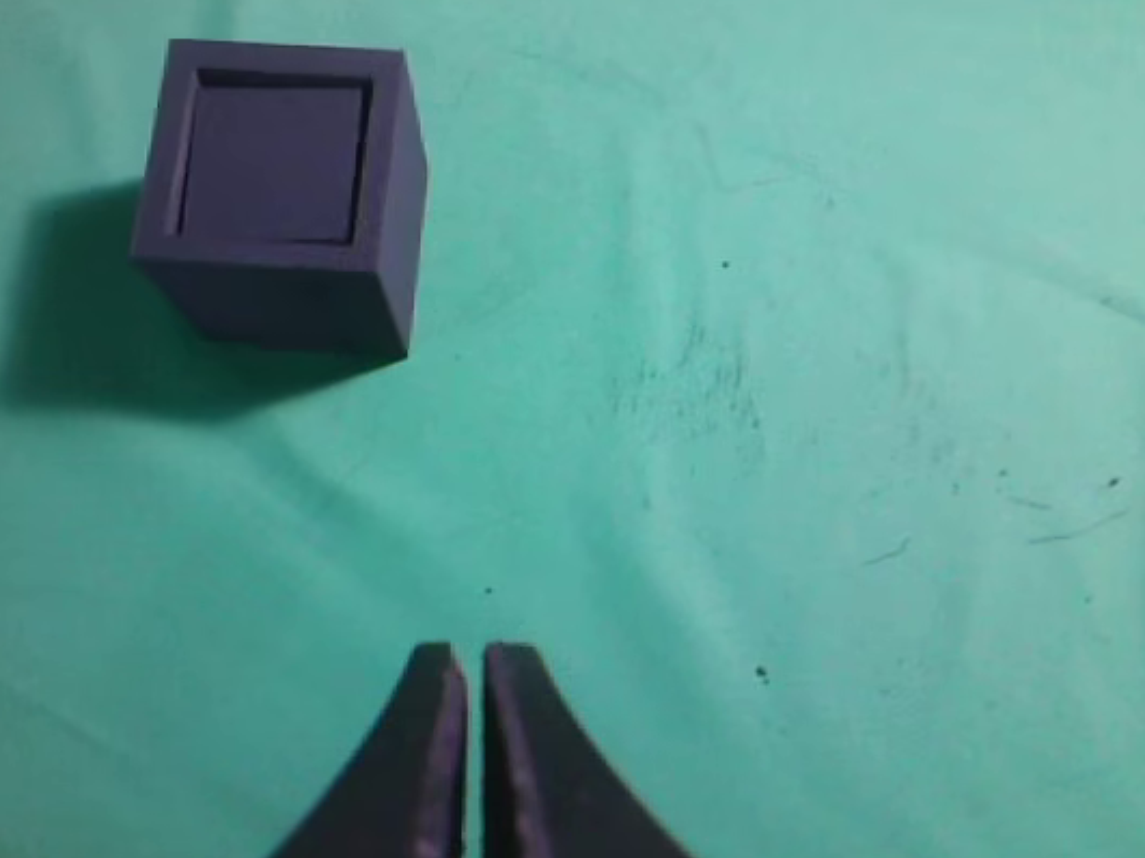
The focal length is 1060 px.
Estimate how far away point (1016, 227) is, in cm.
41.1
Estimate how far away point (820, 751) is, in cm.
35.8
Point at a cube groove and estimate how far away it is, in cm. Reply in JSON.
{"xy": [387, 238], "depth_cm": 34.9}
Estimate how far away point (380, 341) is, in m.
0.39
